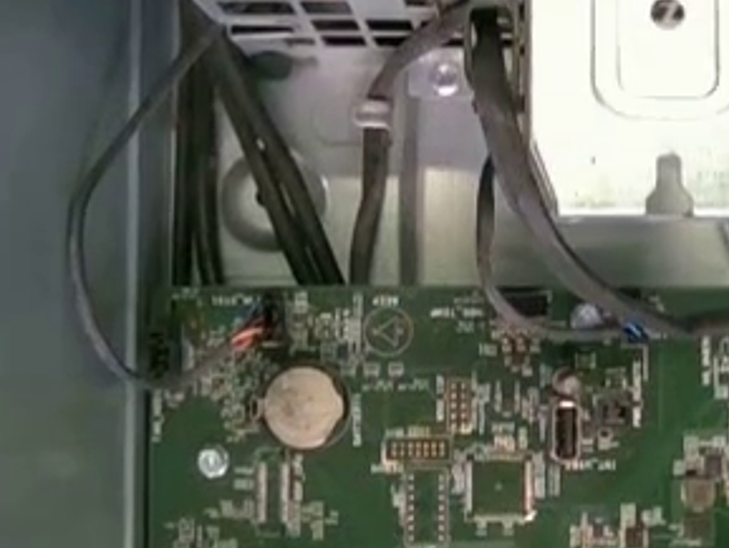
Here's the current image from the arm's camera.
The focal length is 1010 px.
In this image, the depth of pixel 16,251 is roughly 20.4 cm.
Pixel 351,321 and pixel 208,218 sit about 5.1 cm from each other.
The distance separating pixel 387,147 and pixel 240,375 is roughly 7.1 cm.
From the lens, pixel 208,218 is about 27.8 cm away.
